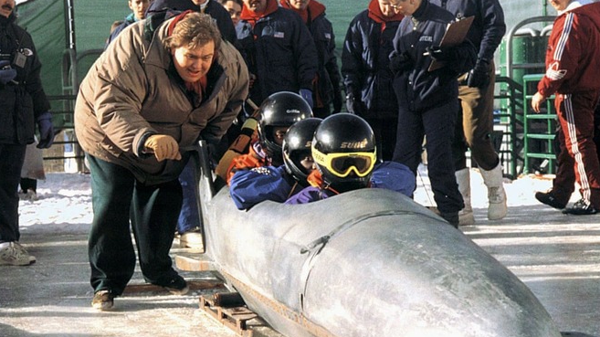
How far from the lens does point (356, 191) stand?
3.80 m

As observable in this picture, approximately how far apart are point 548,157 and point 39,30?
6.91 meters

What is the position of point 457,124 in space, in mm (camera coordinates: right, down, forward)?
(1309, -365, 8536)

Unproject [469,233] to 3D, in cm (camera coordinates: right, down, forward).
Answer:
(130, 50, 783)

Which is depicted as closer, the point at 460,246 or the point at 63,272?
the point at 460,246

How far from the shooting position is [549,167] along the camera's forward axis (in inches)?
474

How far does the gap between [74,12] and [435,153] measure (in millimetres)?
7705

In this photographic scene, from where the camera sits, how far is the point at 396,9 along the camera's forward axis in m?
7.58

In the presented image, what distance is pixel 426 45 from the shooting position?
24.6 feet

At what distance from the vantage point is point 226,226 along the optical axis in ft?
15.5

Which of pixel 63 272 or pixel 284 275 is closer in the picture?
pixel 284 275

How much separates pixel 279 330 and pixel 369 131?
0.90 metres

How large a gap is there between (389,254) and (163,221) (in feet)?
8.59

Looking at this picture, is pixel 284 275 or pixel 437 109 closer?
pixel 284 275

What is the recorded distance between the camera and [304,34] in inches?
314

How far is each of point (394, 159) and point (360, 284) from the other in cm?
459

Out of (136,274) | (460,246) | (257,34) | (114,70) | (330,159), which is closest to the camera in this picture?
(460,246)

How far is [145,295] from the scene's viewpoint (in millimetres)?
5718

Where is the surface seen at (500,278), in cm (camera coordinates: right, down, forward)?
(61, 33, 310)

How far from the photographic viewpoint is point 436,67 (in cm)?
744

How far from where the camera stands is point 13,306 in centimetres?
549

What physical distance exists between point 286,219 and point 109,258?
1.69 m

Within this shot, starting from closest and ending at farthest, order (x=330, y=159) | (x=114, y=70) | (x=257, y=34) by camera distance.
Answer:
(x=330, y=159) < (x=114, y=70) < (x=257, y=34)
